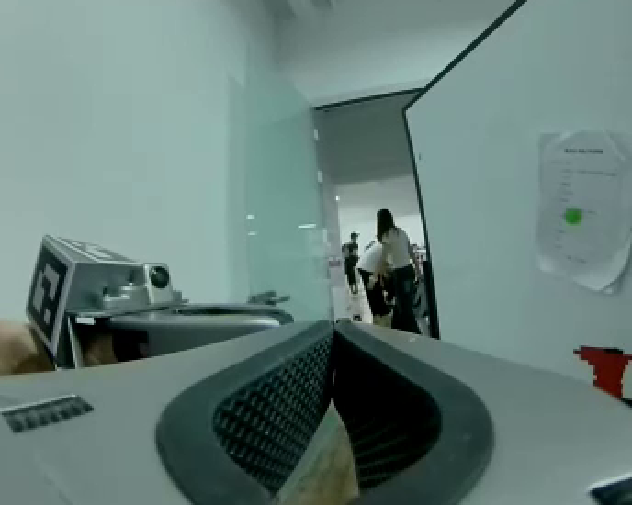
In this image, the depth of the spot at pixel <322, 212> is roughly 1.91 metres.
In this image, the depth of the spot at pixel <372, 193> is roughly 2.53 metres.
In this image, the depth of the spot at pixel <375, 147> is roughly 2.48 metres.
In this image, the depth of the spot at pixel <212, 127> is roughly 1.20 metres.
